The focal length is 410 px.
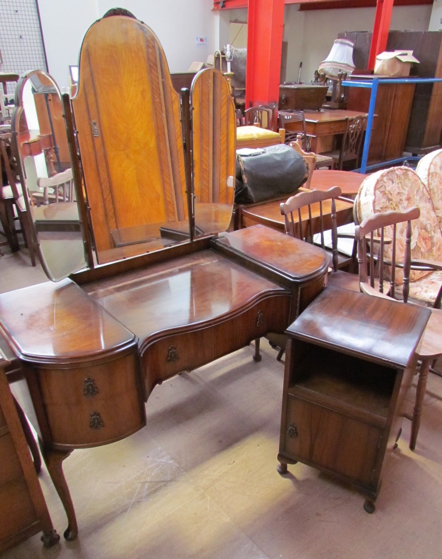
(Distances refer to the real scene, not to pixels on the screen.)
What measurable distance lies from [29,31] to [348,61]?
4.53 metres

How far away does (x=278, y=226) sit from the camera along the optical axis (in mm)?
2336

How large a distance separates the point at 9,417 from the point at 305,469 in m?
1.18

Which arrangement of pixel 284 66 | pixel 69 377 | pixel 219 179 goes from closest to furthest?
pixel 69 377, pixel 219 179, pixel 284 66

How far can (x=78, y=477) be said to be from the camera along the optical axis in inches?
66.5

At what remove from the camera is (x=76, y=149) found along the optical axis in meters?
1.36

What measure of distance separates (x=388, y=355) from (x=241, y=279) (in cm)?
60

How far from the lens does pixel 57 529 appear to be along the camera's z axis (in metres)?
1.49

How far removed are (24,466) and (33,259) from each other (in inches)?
107

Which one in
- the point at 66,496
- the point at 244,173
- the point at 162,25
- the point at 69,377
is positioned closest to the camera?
the point at 69,377

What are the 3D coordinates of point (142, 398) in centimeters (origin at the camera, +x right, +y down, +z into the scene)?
(-25, 37, 129)

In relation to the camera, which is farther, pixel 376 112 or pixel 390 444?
pixel 376 112

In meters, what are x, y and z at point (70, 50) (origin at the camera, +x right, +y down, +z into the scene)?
(-2.22, -3.38, 6.12)

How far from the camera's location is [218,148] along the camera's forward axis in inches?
70.4

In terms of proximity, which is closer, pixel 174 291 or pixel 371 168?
pixel 174 291

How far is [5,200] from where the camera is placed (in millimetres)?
3678

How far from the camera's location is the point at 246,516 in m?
1.54

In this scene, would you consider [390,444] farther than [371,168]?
No

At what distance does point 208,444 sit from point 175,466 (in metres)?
0.18

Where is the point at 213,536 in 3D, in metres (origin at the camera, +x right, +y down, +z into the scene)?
(-0.03, 0.92, 1.48)

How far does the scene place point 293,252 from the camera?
5.74 feet

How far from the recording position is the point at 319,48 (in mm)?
9070

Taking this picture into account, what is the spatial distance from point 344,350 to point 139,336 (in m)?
0.67
